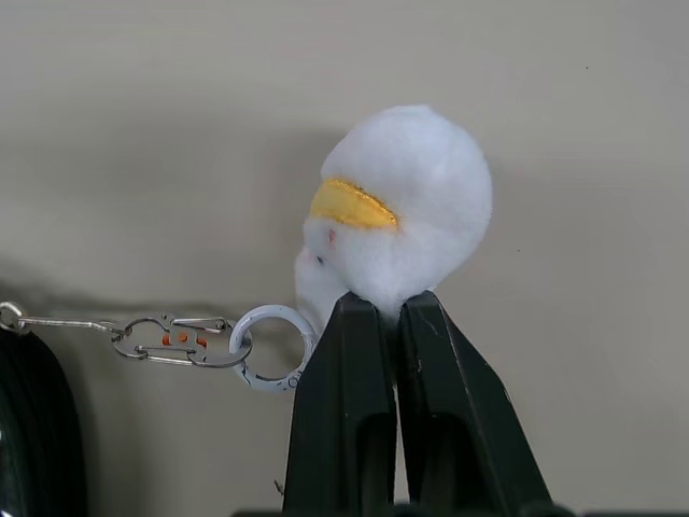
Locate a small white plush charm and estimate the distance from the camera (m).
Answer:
[402,205], 0.082 m

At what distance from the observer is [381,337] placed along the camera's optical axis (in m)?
0.074

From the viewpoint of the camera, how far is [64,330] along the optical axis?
0.401 ft

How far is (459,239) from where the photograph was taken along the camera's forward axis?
0.280ft

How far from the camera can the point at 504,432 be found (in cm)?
6.2

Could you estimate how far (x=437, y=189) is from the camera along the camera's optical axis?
0.080m

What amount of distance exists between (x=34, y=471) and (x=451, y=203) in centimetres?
11.7

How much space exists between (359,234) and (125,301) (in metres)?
0.076

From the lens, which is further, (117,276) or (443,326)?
(117,276)

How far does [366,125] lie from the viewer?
90mm

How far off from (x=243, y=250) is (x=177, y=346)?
1.29 inches

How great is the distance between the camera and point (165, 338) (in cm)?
12.0

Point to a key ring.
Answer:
(270, 346)

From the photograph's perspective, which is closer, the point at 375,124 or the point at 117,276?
the point at 375,124

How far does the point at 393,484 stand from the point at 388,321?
2.8cm

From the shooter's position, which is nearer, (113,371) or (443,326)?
(443,326)

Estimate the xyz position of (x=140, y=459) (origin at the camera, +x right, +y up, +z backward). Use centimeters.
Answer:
(-5.7, -5.8, -12.1)

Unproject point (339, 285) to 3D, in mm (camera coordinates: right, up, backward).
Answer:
(0, -6, -92)

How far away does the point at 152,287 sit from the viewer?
4.76 inches
